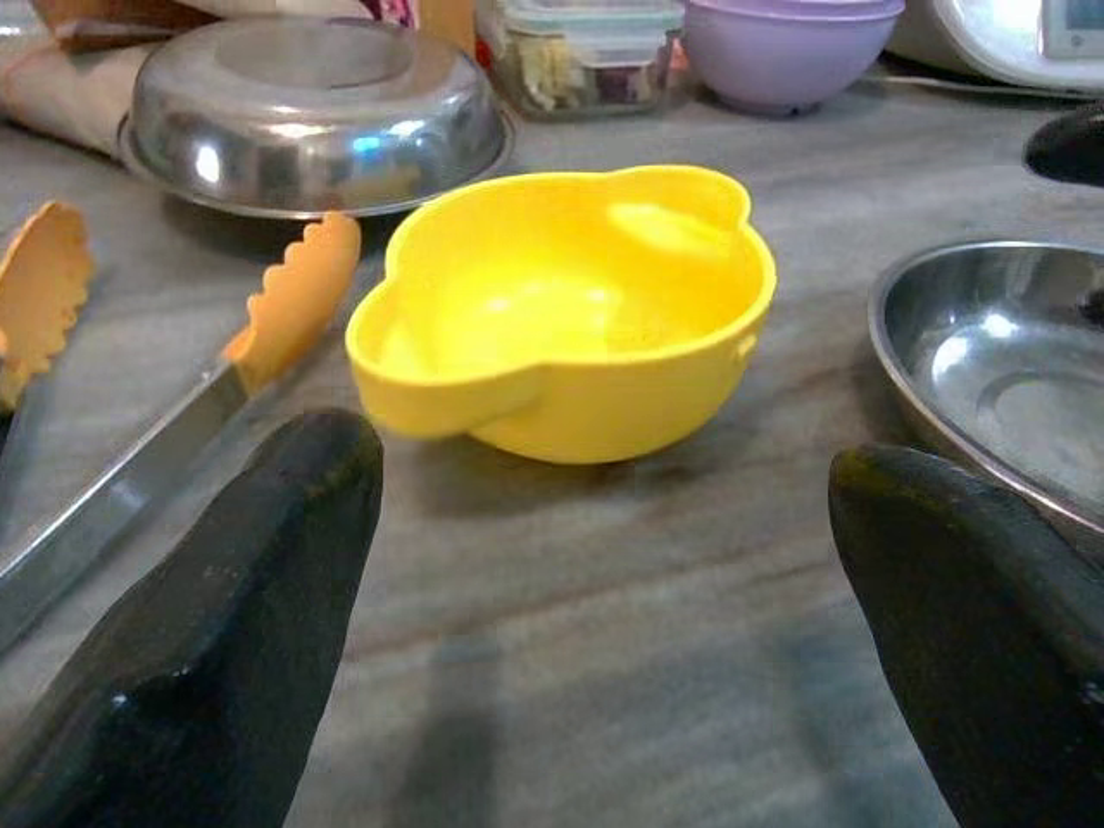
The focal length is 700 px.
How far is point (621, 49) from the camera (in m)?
0.404
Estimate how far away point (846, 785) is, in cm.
14.0
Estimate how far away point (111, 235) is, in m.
0.294
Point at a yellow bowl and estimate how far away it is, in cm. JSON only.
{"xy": [570, 311], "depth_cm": 23.8}
